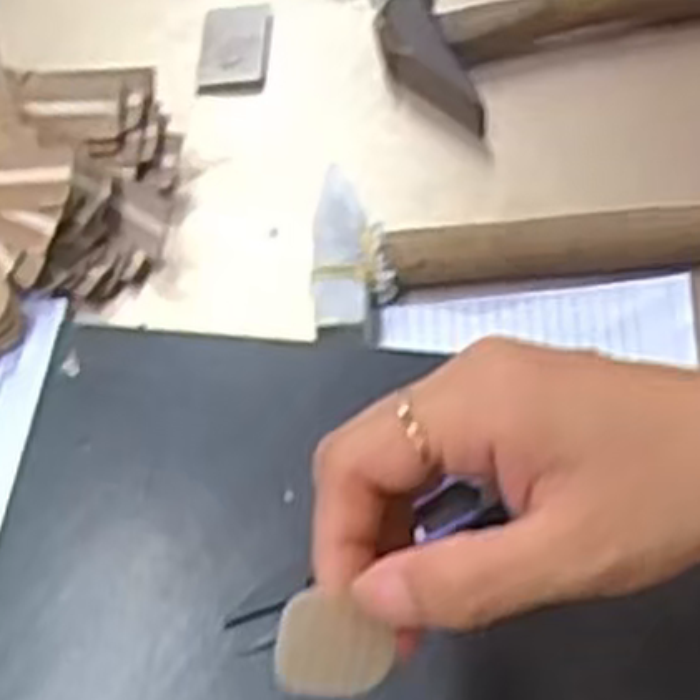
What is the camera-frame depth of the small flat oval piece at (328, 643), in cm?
29.2
